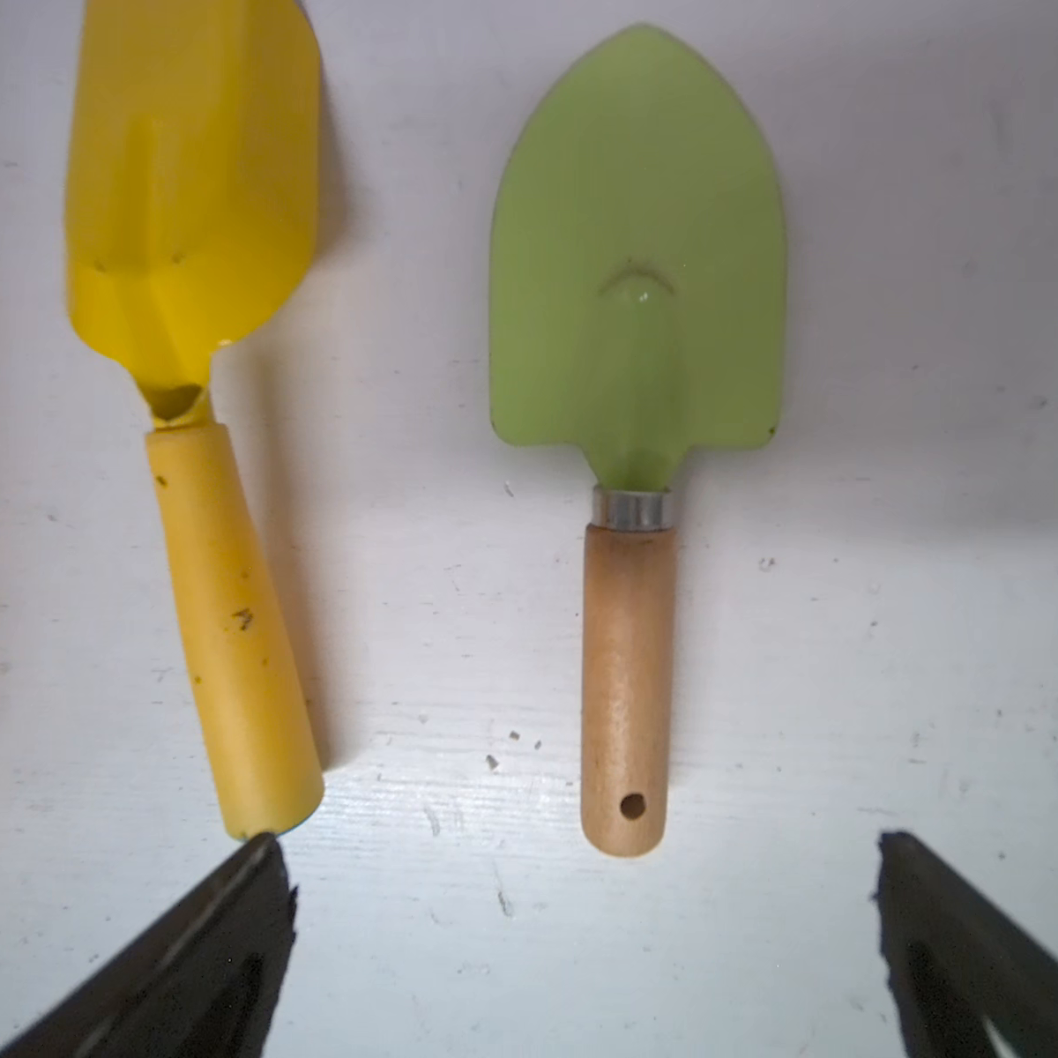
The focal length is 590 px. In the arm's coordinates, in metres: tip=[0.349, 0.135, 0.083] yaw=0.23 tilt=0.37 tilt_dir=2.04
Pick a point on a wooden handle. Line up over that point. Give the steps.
Wooden handle: at (629, 671)
Going straight down, the gripper lands at: (596, 725)
Offset right in the picture ≈ 0.007 m
Offset up in the picture ≈ 0.014 m
Picture right, in the arm's axes = (cos(yaw), sin(yaw)) = (cos(0.23), sin(0.23)) = (0.974, 0.228)
Picture up, in the arm's axes = (-sin(yaw), cos(yaw)) = (-0.228, 0.974)
Move = offset right · picture right + offset up · picture up = 0.007 · (0.974, 0.228) + 0.014 · (-0.228, 0.974) = (0.004, 0.015) m
New position = tip + move = (0.349, 0.135) + (0.004, 0.015) = (0.353, 0.150) m
Distance to move = √(0.004² + 0.015²) = 0.016 m
Lined up before moving (within 0.02 m)? 0.016 < 0.02, so yes
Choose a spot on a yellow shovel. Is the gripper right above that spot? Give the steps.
Yellow shovel: at (194, 182)
Going straight down, the gripper lands at: (596, 725)
Offset right in the picture ≈ -0.087 m
Offset up in the picture ≈ 0.115 m
Picture right, in the arm's axes = (cos(yaw), sin(yaw)) = (cos(0.23), sin(0.23)) = (0.974, 0.228)
Picture up, in the arm's axes = (-sin(yaw), cos(yaw)) = (-0.228, 0.974)
Move = offset right · picture right + offset up · picture up = -0.087 · (0.974, 0.228) + 0.115 · (-0.228, 0.974) = (-0.111, 0.092) m
New position = tip + move = (0.349, 0.135) + (-0.111, 0.092) = (0.238, 0.227) m
Distance to move = √((-0.111)² + 0.092²) = 0.144 m
Lined up (within 0.02 m)? 0.144 ≥ 0.02, so no
